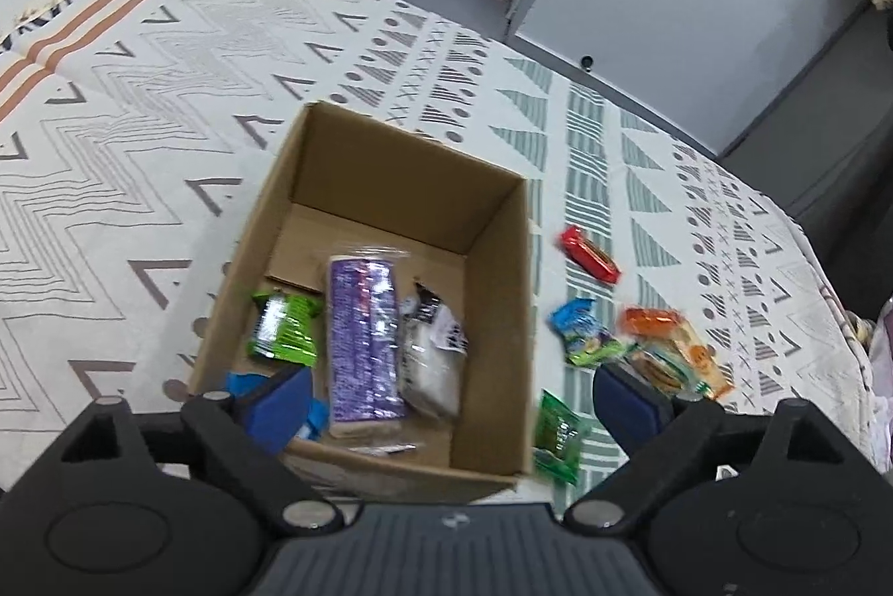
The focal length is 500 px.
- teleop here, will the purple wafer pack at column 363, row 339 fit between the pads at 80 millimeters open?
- Yes
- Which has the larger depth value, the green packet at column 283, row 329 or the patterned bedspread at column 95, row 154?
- The patterned bedspread
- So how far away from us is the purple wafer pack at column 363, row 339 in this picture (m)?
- 0.278 meters
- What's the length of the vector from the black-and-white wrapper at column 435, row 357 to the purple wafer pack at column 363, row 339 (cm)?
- 4.3 centimeters
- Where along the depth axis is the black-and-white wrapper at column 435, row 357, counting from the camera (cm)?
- 27.3 centimeters
